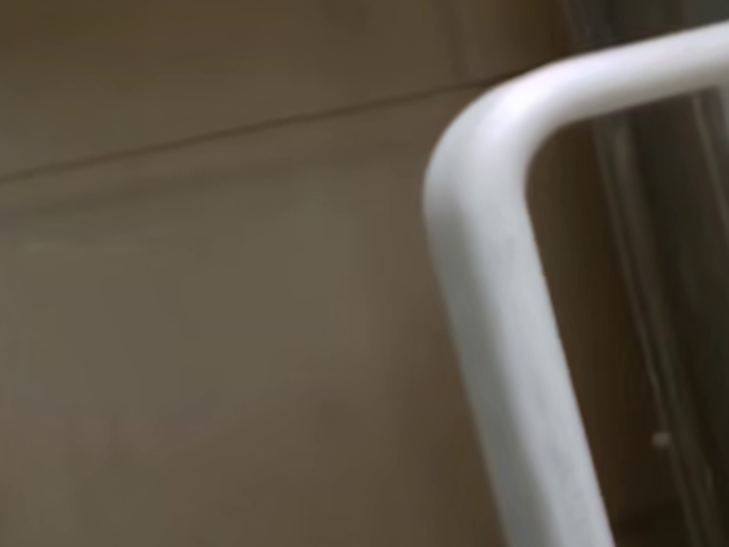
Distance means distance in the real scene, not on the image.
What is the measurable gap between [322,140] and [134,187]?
0.05 metres

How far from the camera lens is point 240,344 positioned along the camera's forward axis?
12.18 inches

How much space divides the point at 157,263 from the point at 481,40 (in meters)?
0.11

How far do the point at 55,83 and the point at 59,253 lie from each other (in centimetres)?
4.3

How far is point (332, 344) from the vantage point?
31.7 centimetres

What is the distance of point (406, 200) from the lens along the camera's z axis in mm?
325

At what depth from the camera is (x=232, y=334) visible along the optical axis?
1.013 feet

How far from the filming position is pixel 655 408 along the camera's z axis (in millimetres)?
345

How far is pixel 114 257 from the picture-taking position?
29.9 centimetres

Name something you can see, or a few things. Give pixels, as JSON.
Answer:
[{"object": "white handle", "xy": [522, 365]}]

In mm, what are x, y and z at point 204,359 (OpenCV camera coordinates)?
(-42, 23, 306)

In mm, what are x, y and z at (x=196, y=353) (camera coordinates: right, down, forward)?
(-44, 21, 306)

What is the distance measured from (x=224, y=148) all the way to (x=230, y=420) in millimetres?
72

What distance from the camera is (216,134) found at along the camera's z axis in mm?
310

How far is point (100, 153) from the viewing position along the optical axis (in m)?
0.30
